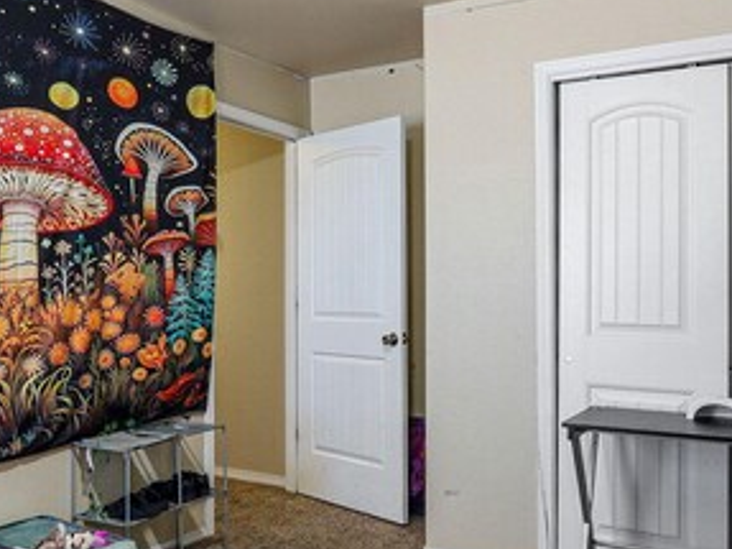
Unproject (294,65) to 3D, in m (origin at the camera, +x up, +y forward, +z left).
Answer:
(1.21, 4.34, 0.43)

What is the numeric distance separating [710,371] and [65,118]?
2716mm

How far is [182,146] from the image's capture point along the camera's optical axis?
11.4 ft

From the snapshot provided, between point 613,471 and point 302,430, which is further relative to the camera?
point 302,430

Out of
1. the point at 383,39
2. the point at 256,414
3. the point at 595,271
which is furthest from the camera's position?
the point at 256,414

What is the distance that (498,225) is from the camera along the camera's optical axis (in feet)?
11.0

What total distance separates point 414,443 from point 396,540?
0.61m

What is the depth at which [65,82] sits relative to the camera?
2.88 m

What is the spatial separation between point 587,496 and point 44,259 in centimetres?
223

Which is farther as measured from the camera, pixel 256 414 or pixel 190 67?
pixel 256 414

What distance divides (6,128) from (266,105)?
71.0 inches

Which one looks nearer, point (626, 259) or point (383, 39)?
point (626, 259)

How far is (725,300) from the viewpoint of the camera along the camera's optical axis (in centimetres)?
301

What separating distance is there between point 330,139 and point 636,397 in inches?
85.0

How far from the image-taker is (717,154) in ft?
9.98

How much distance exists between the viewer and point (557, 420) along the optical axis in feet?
10.6

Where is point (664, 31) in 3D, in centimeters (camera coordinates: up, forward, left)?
(95, 310, -116)

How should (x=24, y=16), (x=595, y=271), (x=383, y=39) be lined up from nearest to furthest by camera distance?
(x=24, y=16) < (x=595, y=271) < (x=383, y=39)

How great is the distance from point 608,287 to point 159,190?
6.53 feet

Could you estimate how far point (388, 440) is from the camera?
4.00 metres

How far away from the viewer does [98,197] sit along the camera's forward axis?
9.85 ft

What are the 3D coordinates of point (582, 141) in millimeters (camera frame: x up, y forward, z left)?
(553, 3257, -893)

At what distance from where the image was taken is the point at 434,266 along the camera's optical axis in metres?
3.50
